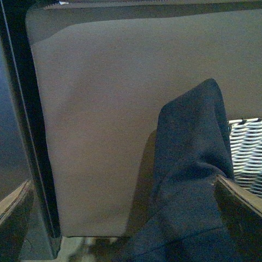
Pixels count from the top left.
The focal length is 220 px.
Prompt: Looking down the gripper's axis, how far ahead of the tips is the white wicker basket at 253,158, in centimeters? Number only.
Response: 25.0

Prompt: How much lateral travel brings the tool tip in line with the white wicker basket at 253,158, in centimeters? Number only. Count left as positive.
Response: -27.7

